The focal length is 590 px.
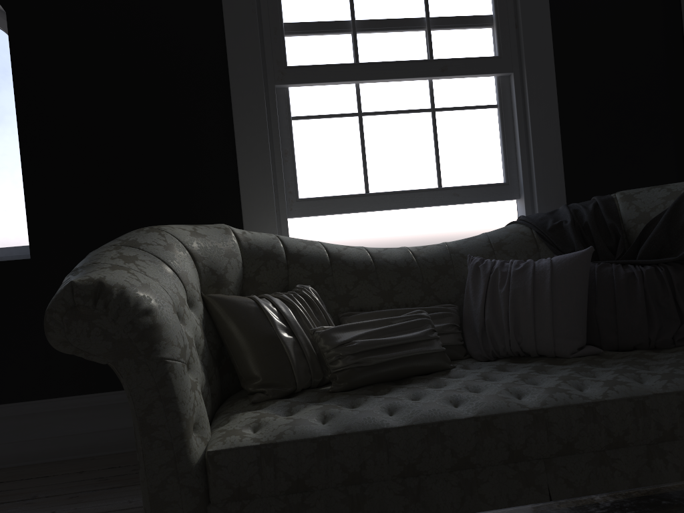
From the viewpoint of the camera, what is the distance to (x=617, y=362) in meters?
2.19

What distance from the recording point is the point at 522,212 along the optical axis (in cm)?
345

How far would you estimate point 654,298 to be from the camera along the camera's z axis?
2.44 metres

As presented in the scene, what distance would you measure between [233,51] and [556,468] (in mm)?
2541

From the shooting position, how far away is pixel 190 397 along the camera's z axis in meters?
1.72

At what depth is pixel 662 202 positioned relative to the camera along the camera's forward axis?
2.64m

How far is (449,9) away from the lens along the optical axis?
3.37 metres

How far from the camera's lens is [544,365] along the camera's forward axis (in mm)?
2235

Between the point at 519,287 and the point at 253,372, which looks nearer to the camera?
the point at 253,372

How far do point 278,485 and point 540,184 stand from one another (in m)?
2.41

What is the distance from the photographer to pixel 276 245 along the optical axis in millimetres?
2662

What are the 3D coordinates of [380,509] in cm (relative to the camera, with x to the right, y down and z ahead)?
(11, 70, 172)

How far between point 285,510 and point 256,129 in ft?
6.84

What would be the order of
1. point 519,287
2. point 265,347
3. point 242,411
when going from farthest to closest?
point 519,287, point 265,347, point 242,411

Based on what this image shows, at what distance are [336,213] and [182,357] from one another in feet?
5.71

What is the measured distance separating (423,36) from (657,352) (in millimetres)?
2079

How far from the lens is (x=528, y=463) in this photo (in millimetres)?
1788

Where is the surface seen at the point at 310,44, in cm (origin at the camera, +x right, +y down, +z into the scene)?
(-17, -123, 326)

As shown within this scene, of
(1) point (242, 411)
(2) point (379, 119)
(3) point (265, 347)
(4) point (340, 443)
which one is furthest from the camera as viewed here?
(2) point (379, 119)

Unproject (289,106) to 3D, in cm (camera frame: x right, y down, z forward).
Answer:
(-29, -90, 328)

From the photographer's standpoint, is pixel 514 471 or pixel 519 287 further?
pixel 519 287

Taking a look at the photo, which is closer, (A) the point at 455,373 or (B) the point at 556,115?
(A) the point at 455,373

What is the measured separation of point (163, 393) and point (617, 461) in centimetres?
137
